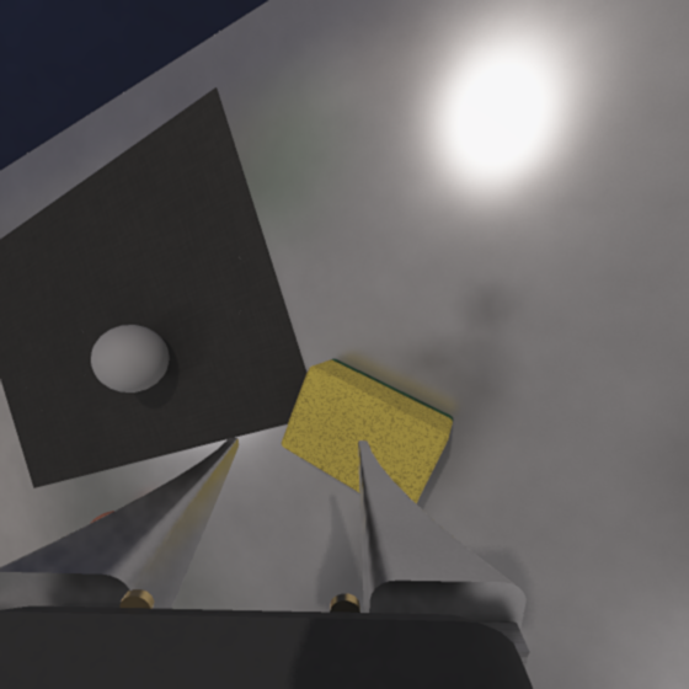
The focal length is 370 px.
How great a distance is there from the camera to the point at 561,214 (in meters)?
0.203

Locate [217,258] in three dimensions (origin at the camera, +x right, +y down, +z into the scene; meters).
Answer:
(-0.096, -0.065, 0.283)

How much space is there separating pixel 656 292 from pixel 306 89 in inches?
9.43

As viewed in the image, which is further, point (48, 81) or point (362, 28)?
point (48, 81)

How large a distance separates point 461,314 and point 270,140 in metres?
0.177

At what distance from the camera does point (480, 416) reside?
9.00 inches

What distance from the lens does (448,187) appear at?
222 millimetres

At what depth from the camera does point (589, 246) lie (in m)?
0.200

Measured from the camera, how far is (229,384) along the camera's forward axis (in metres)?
0.290

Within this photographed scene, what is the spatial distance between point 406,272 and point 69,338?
0.320m

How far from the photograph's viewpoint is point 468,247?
0.222m

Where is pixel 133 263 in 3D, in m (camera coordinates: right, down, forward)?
(-0.177, -0.067, 0.313)

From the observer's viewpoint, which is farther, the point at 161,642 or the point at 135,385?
the point at 135,385

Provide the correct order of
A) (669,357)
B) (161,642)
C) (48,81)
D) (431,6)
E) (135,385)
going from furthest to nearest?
1. (48,81)
2. (135,385)
3. (431,6)
4. (669,357)
5. (161,642)

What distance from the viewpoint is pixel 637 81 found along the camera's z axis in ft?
0.612

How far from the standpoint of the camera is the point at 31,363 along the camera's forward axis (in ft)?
1.222

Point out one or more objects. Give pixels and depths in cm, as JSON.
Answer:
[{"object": "ball", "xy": [129, 358], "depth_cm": 26.5}, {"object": "sponge", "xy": [372, 416], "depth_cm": 21.3}]

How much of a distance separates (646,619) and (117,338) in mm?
371
